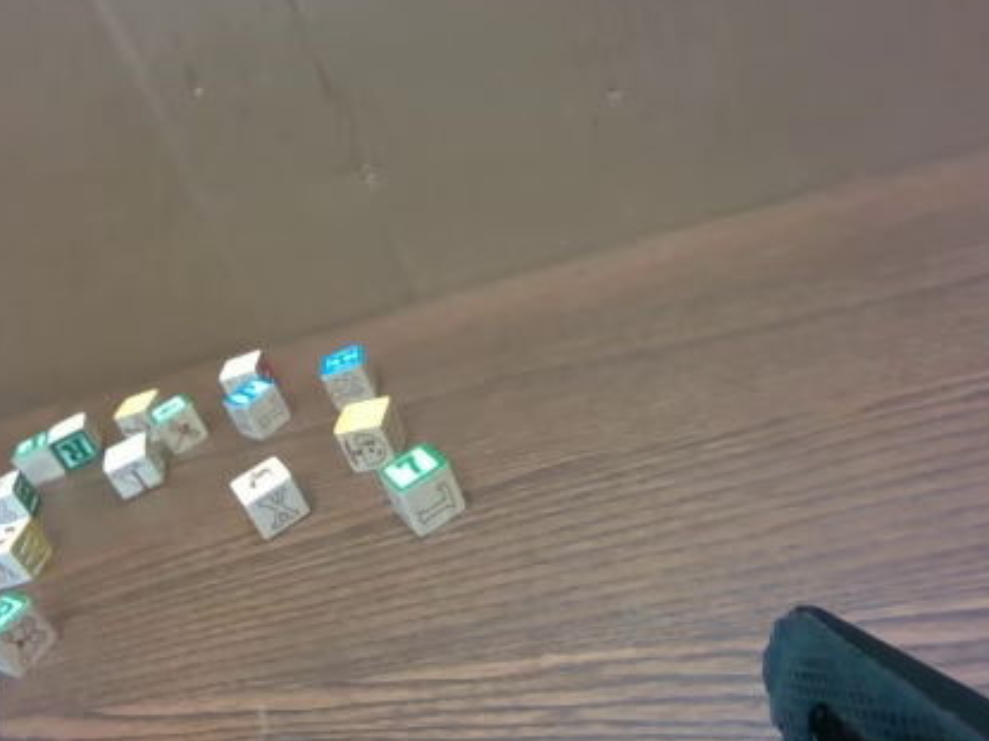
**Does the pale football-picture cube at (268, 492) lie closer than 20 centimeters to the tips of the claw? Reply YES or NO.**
NO

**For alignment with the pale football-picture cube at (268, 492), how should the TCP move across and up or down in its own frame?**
left: 7.6 centimeters and down: 17.4 centimeters

